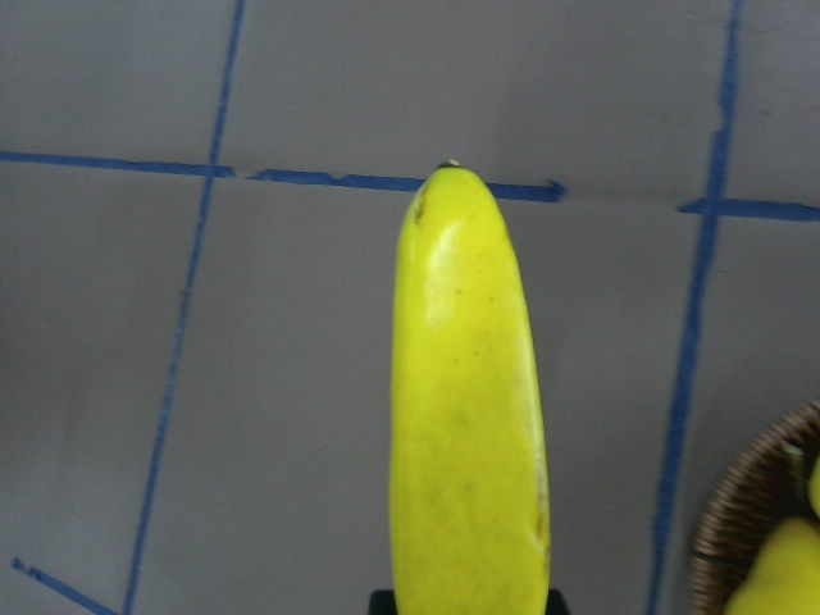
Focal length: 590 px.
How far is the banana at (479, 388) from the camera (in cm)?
13.8
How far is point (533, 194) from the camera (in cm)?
39.8
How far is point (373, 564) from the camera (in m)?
0.419
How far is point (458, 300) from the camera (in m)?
0.141
